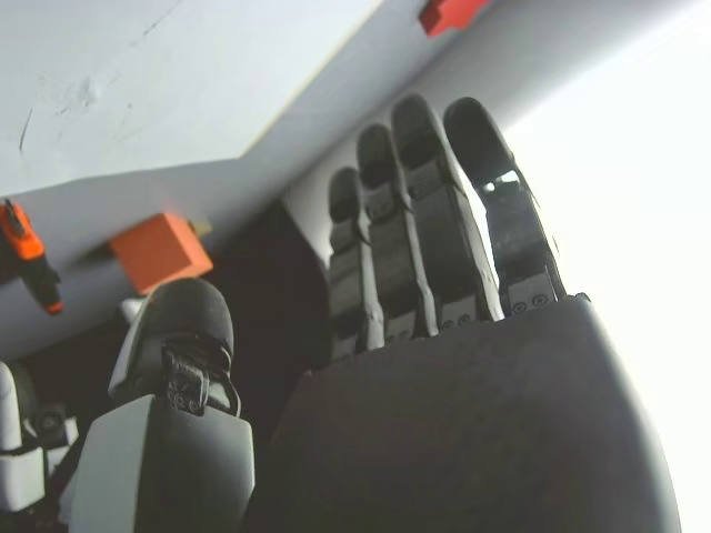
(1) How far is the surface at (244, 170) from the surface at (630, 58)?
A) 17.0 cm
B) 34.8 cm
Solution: B) 34.8 cm
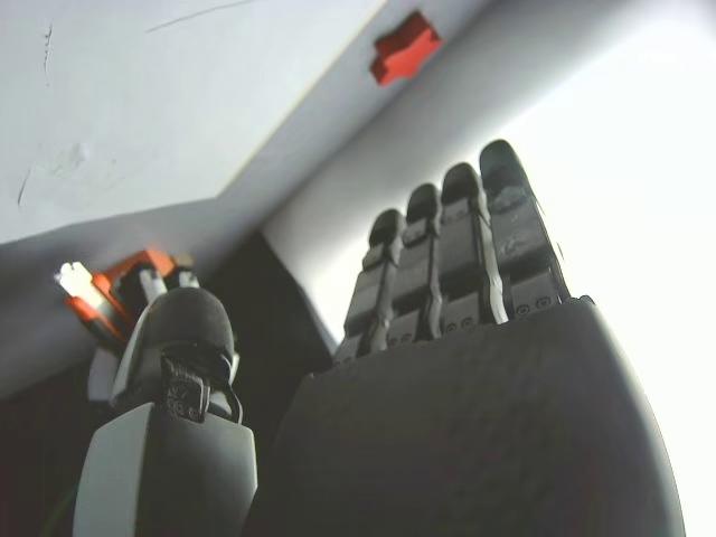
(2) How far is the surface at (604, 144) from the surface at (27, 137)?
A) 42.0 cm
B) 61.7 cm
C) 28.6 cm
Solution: A) 42.0 cm
